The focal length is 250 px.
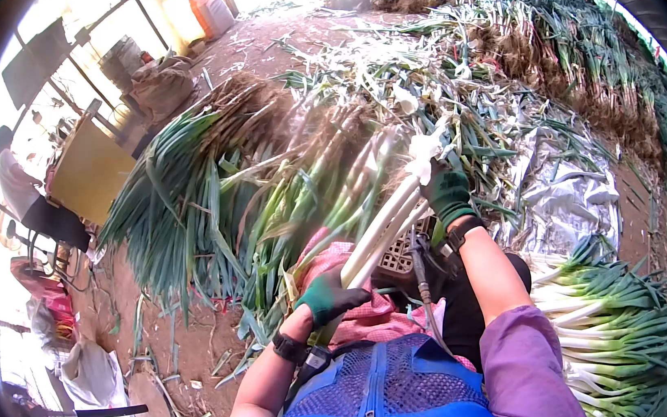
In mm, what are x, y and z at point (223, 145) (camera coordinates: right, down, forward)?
(-425, -249, 884)

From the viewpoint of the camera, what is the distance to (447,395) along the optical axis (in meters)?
0.21

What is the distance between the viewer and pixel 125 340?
0.97 meters

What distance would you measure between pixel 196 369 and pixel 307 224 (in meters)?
0.93

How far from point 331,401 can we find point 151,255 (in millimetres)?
822

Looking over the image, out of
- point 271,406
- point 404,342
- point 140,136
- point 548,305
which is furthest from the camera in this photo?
point 140,136

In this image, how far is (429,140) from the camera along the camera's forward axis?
0.45m

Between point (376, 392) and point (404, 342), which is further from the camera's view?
point (404, 342)

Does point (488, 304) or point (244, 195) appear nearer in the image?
point (488, 304)

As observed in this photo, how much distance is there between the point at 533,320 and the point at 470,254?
168mm

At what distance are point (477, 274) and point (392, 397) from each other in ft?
0.78

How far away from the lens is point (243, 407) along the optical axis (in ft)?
0.93

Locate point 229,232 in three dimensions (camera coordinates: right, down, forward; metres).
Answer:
(-0.366, 0.081, 0.823)

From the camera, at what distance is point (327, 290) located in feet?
1.30

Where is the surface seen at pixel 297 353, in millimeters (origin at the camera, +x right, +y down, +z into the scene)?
(-60, 229, 348)

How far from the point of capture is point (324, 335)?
40.5 cm

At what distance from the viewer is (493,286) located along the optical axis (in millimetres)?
310

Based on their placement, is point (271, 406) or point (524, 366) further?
point (271, 406)

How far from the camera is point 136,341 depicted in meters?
0.96

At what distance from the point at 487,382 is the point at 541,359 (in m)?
0.08

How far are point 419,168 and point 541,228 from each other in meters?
0.87

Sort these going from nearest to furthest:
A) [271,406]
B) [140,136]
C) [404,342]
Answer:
[271,406], [404,342], [140,136]

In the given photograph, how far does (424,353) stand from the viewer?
0.911 ft
